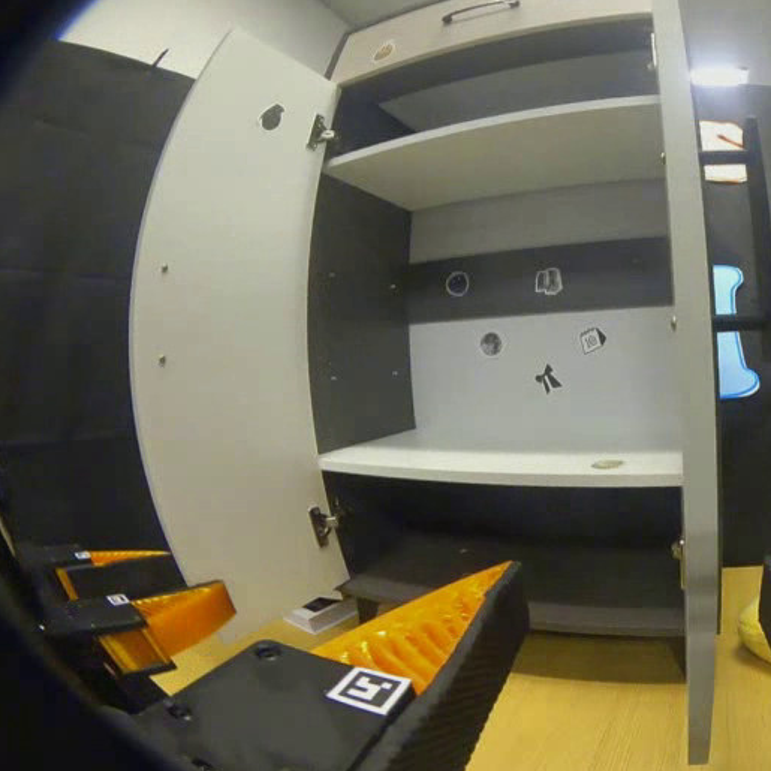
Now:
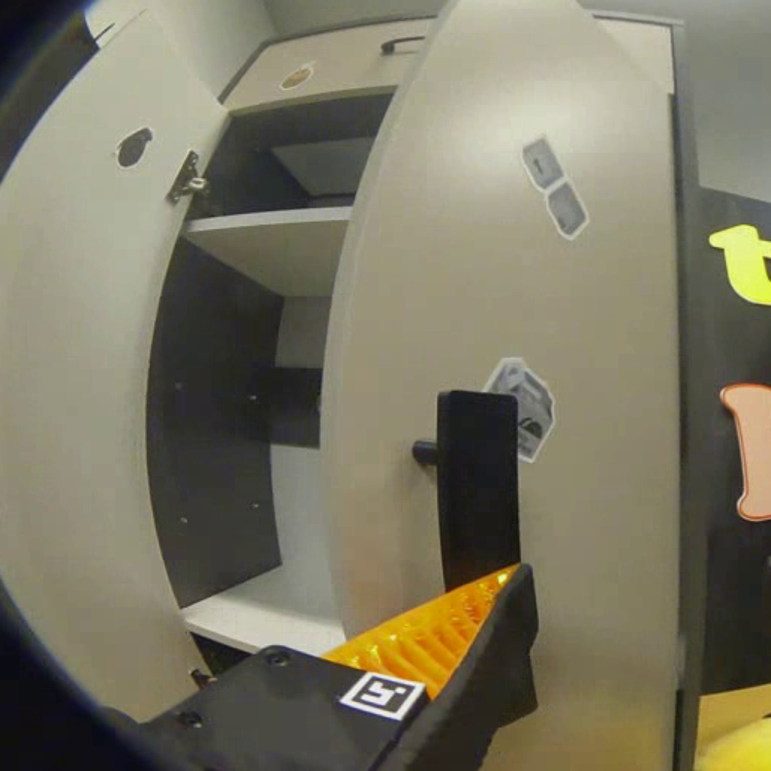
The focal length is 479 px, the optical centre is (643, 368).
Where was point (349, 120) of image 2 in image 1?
[432, 74]
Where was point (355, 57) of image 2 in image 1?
[424, 30]
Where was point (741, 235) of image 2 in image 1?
out of view
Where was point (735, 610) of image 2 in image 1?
out of view
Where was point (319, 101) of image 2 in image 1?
[405, 65]
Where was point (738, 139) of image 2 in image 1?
out of view
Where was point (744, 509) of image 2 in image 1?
out of view
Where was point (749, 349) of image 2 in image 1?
out of view
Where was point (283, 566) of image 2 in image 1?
[420, 422]
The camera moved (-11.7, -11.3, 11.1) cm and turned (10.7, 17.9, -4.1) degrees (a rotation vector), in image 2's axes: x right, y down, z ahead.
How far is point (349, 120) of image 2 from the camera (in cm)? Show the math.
In image 1: (432, 74)
Lens distortion: too large to triangulate
Depth ≈ 39.5 cm
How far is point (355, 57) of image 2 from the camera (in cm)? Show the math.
In image 1: (424, 30)
Lens distortion: too large to triangulate
Depth ≈ 35.0 cm
